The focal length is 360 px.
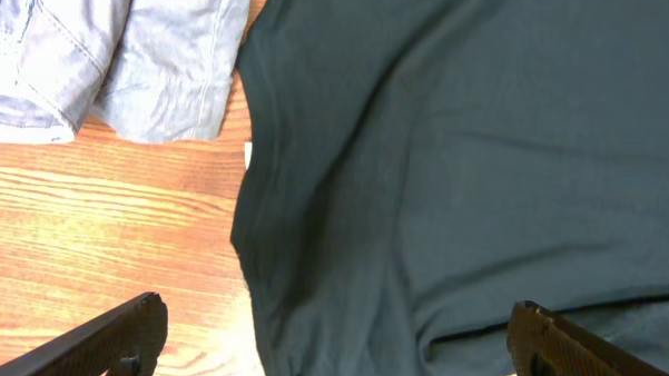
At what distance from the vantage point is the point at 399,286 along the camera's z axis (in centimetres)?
34.7

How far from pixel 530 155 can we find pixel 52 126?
0.38m

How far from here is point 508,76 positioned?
1.025ft

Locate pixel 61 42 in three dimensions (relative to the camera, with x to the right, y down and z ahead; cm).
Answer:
(-15.5, -8.3, 20.6)

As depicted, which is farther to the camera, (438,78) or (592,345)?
(438,78)

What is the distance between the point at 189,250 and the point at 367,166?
188mm

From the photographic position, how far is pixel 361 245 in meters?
0.34

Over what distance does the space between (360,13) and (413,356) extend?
32.7cm

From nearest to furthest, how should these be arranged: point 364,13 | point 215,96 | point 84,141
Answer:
point 215,96
point 364,13
point 84,141

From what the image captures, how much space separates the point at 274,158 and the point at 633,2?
1.103ft

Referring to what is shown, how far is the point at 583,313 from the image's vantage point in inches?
13.57

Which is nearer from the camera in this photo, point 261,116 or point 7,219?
point 261,116

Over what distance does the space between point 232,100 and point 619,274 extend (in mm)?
398

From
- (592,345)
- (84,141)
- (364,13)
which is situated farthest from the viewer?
(84,141)

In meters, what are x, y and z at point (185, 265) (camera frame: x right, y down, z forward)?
(-0.144, 0.075, 0.351)

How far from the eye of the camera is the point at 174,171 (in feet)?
1.10

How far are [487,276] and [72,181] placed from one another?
1.319ft

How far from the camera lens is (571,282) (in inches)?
13.41

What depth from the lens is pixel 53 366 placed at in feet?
0.20

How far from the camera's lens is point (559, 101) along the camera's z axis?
1.031 feet

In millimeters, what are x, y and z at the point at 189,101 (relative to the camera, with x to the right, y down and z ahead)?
(-109, -65, 273)

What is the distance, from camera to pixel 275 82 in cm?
32.0

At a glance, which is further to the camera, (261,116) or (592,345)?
(261,116)
